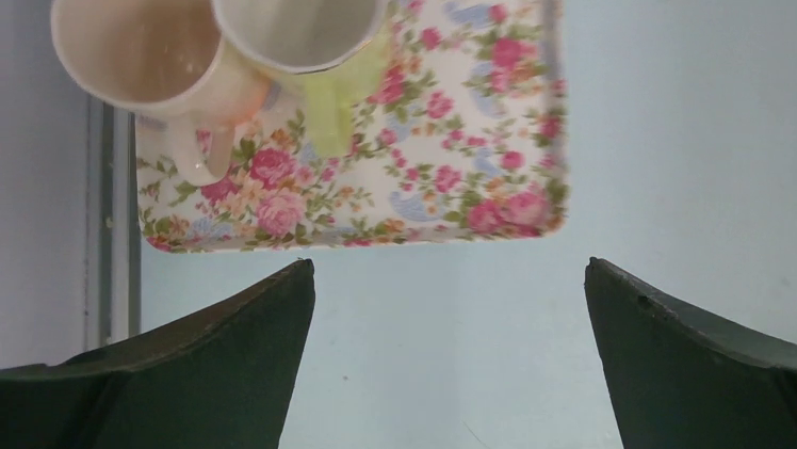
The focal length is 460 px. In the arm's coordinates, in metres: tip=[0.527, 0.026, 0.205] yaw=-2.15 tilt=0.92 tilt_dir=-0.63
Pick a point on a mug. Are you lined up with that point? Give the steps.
Mug: pixel (145, 53)
Where the gripper would land if lowered vertically: (436, 250)
Gap right in the image: about -0.167 m
Gap up in the image: about 0.114 m
Image right, in the arm's axes = (cos(yaw), sin(yaw)) = (cos(-2.15), sin(-2.15)) = (-0.547, -0.837)
Image up, in the arm's axes = (-sin(yaw), cos(yaw)) = (0.837, -0.547)
Move = gap right * image right + gap up * image up = -0.167 * (-0.547, -0.837) + 0.114 * (0.837, -0.547) = (0.187, 0.077) m
Goal = tip + move = (0.527, 0.026) + (0.187, 0.077) = (0.714, 0.103) m
Distance to move = sqrt(0.187^2 + 0.077^2) = 0.202 m
Lined up (within 0.02 m)? 0.202 >= 0.02, so no
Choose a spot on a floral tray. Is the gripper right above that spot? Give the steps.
Floral tray: pixel (450, 174)
Where the gripper would land if lowered vertically: (436, 250)
Gap right in the image: about 0.009 m
Gap up in the image: about 0.055 m
Image right, in the arm's axes = (cos(yaw), sin(yaw)) = (cos(-2.15), sin(-2.15)) = (-0.547, -0.837)
Image up, in the arm's axes = (-sin(yaw), cos(yaw)) = (0.837, -0.547)
Move = gap right * image right + gap up * image up = 0.009 * (-0.547, -0.837) + 0.055 * (0.837, -0.547) = (0.041, -0.038) m
Goal = tip + move = (0.527, 0.026) + (0.041, -0.038) = (0.568, -0.012) m
Distance to move = sqrt(0.041^2 + (-0.038)^2) = 0.056 m
Lined up (within 0.02 m)? 0.056 >= 0.02, so no
